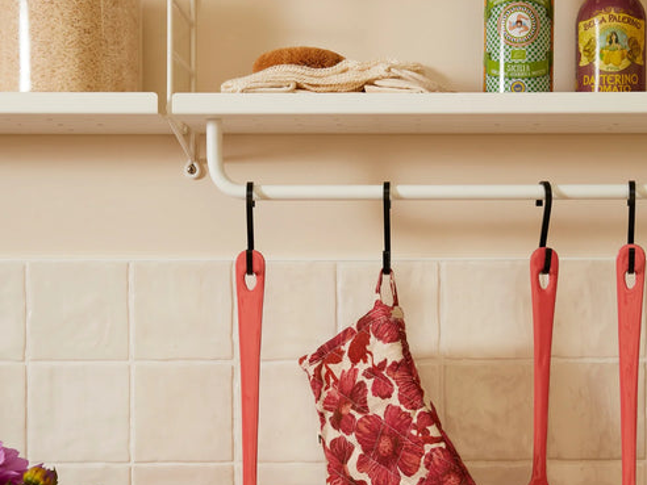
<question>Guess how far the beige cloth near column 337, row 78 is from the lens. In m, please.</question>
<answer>1.184 m</answer>
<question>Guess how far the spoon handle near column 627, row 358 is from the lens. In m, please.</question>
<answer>1.222 m</answer>
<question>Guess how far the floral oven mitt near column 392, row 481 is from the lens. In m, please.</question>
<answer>1.218 m</answer>
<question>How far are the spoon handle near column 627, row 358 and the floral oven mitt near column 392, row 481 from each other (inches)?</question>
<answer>10.0 in</answer>
